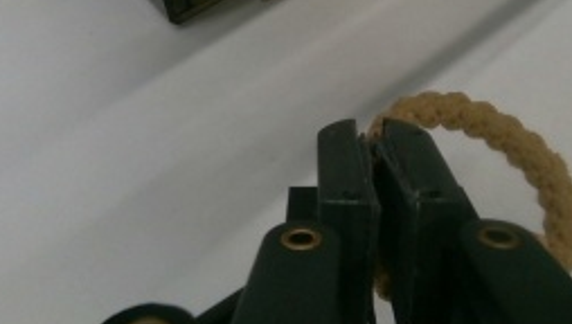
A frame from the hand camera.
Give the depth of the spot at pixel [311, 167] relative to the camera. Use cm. 17.2
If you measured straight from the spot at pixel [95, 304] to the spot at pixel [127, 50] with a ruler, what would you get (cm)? 9.6
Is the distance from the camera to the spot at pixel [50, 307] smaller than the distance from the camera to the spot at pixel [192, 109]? yes
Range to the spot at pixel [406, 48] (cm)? 19.3
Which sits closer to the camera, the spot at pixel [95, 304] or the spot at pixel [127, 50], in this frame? spot at pixel [95, 304]
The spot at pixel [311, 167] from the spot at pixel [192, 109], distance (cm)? 5.0
